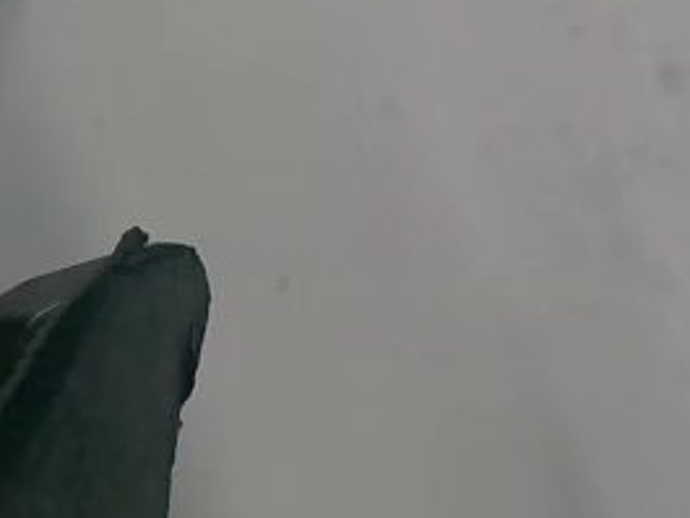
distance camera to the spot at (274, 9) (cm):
17.9
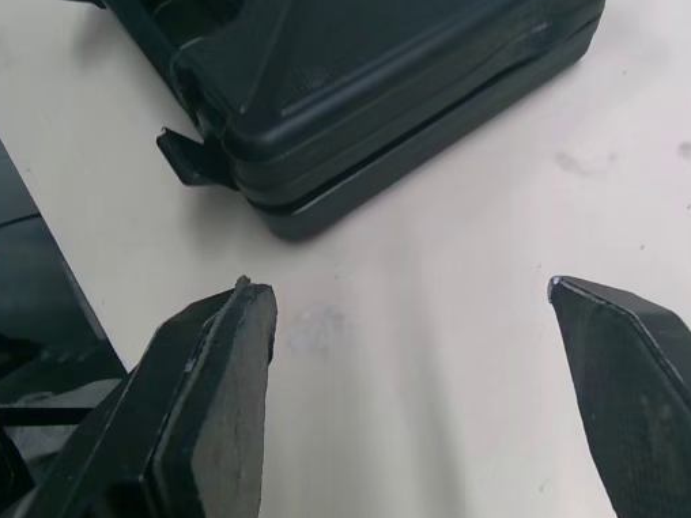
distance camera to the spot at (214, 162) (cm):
19.9
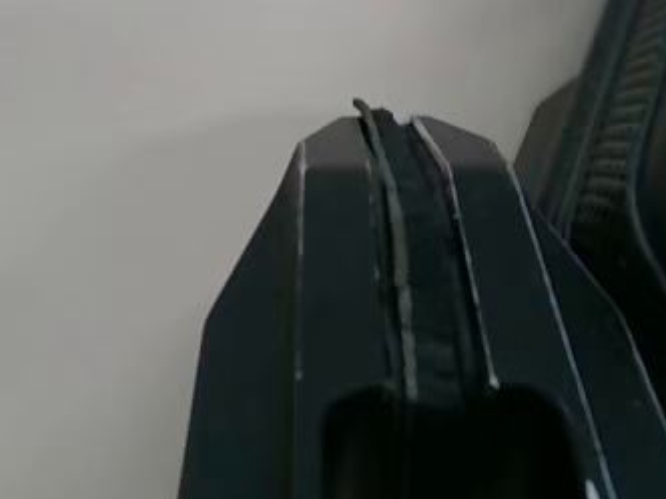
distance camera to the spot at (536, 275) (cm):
6.3
